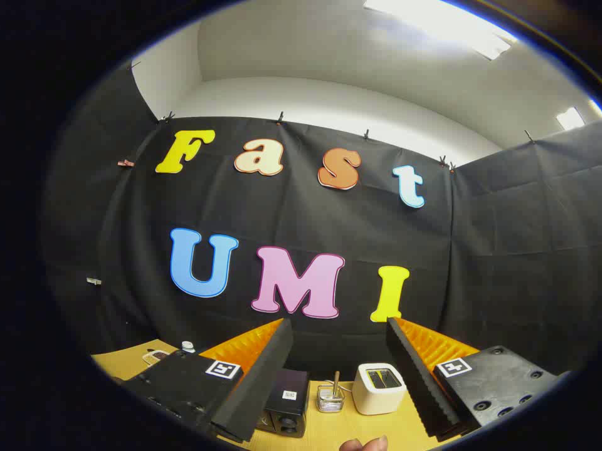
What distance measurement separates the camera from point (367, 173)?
1.01 m

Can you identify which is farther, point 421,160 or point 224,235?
point 421,160

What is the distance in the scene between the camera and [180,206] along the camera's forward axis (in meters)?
0.88

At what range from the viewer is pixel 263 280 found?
815 mm

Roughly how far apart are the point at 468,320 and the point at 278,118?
1.74 m

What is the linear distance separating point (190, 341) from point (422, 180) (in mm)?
1585

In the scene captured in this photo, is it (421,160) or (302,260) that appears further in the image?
(421,160)

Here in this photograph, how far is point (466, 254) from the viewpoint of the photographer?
811 millimetres

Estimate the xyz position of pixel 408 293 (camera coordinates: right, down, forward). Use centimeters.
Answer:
(49.7, 37.3, 82.5)

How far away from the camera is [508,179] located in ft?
2.11

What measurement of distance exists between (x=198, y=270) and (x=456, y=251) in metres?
1.30

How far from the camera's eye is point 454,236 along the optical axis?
0.93m

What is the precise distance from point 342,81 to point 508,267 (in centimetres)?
271.3

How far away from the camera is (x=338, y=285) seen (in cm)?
82.6

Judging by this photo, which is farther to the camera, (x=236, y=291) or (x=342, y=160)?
(x=342, y=160)

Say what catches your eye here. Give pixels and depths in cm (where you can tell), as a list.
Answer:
- round dial (288, 423)
- small white boxy appliance (379, 388)
- stick (336, 379): 47.0 cm
- yellow-tan table (337, 429)

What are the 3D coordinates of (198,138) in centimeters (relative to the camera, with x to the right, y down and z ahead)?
(-64.1, -58.9, 101.2)

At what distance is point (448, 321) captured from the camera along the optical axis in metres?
0.74
